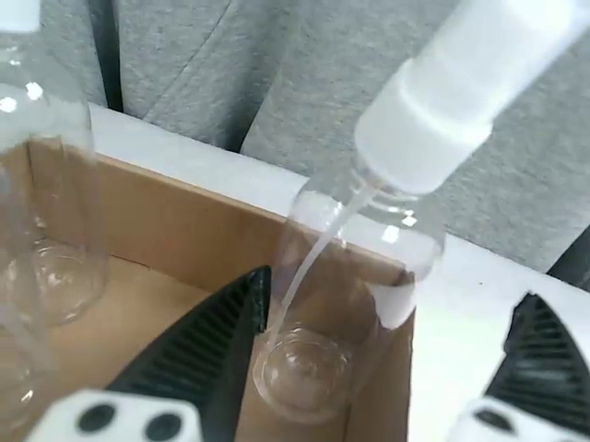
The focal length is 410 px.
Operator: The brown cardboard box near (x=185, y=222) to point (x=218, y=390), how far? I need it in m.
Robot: 0.088
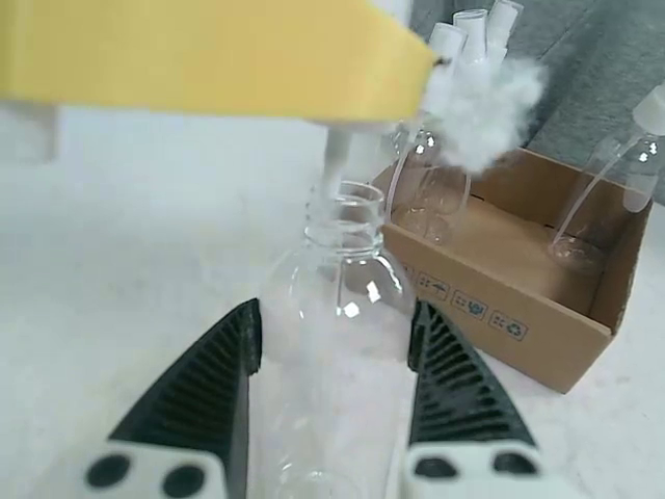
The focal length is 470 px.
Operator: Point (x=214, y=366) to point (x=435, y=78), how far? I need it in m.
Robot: 0.189
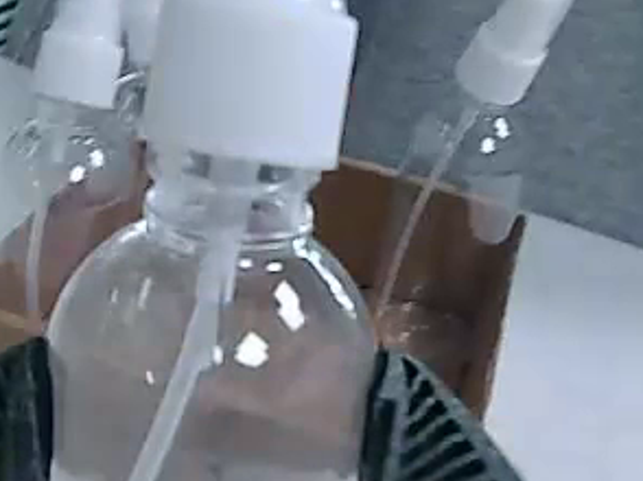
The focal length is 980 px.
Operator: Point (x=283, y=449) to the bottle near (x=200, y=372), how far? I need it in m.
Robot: 0.015
